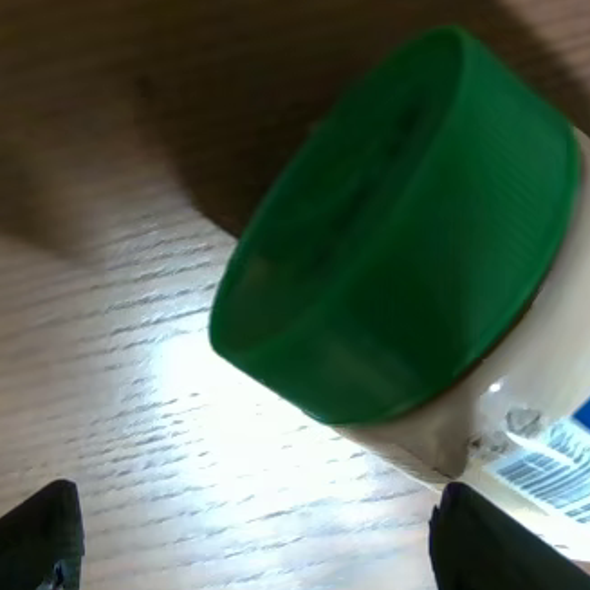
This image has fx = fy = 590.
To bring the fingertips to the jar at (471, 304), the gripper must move thirty-two millimetres to the right, thirty-seven millimetres up and three millimetres forward.
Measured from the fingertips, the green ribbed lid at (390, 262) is forty-seven millimetres away.
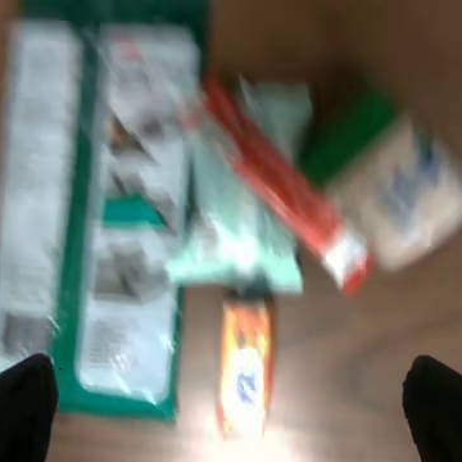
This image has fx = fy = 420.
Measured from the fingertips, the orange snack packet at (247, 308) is one hundred forty-two millimetres away.
